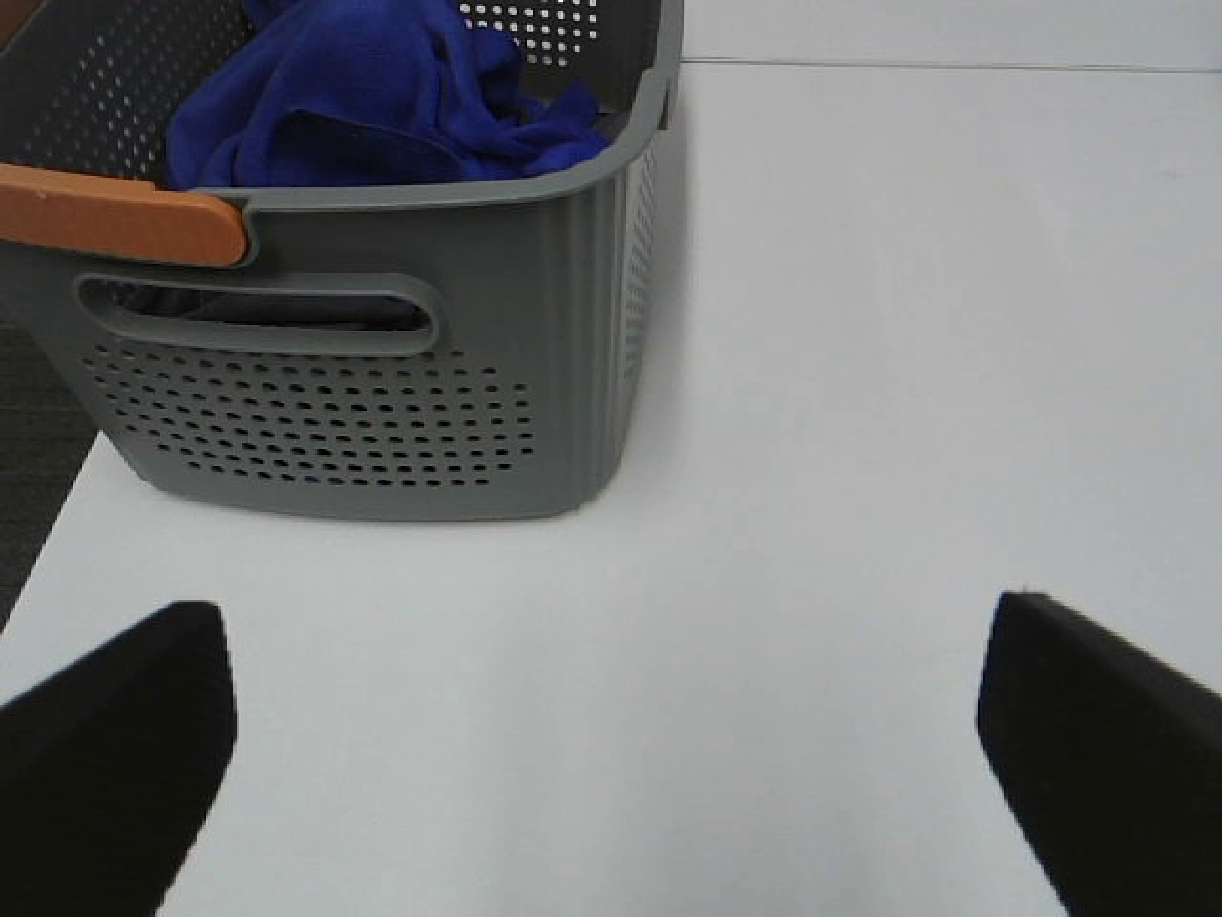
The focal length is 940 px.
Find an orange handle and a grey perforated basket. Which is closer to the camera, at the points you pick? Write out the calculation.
Orange handle: pixel (115, 214), depth: about 27.6 cm
Grey perforated basket: pixel (384, 409), depth: about 35.9 cm
Depths: 27.6 < 35.9
Closer: orange handle
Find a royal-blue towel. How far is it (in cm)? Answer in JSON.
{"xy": [373, 92], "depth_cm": 48.6}
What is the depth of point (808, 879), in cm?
33.2
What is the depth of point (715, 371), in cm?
48.8
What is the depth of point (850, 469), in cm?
44.8
